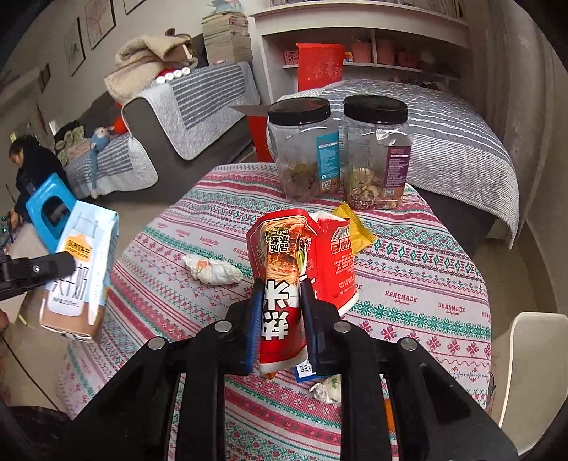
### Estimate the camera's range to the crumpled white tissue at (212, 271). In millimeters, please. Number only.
264

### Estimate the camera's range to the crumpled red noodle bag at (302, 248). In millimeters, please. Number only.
118

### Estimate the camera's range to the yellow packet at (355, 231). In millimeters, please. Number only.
289

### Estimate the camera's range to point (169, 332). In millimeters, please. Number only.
234

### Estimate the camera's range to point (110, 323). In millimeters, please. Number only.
244

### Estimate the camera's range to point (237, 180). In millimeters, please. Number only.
438

